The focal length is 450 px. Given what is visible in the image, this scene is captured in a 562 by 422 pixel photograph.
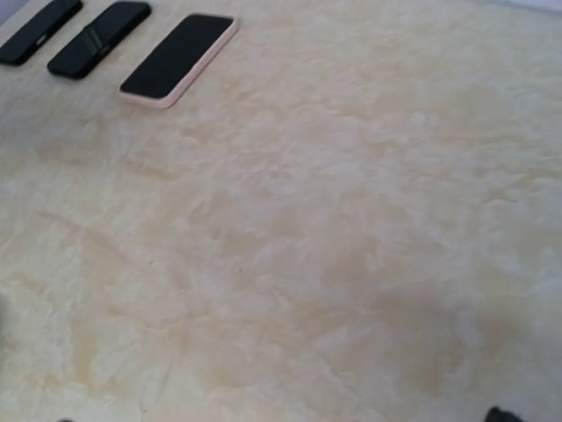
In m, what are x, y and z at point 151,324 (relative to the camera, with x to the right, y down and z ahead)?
(-0.091, 0.082, 0.313)

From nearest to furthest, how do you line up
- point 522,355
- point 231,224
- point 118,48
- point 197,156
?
point 522,355 → point 231,224 → point 197,156 → point 118,48

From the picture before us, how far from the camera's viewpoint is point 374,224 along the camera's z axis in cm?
32.4

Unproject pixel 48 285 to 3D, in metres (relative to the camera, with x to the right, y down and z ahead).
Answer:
(-0.191, 0.062, 0.349)

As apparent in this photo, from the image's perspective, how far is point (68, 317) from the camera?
32.9 centimetres

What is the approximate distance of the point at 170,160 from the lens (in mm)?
399

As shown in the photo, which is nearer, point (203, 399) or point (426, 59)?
point (203, 399)

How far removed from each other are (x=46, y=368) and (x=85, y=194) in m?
0.16

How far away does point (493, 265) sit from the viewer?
28.9cm

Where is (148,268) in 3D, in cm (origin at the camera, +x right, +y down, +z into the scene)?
(-9.9, 4.5, 34.0)

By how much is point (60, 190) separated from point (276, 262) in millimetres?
233

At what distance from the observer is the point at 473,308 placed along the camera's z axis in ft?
0.90

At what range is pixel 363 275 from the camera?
30.4 centimetres

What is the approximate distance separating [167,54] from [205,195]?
0.673ft

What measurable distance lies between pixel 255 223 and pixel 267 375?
0.12 meters

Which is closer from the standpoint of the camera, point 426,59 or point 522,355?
point 522,355

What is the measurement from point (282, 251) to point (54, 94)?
0.37 m

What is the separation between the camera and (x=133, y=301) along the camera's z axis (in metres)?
0.33

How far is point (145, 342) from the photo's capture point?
0.31 metres

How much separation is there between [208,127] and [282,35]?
0.480ft

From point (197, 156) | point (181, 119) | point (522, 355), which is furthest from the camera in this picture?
point (181, 119)

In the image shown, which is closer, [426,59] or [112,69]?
[426,59]

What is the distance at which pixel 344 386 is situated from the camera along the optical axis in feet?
0.87
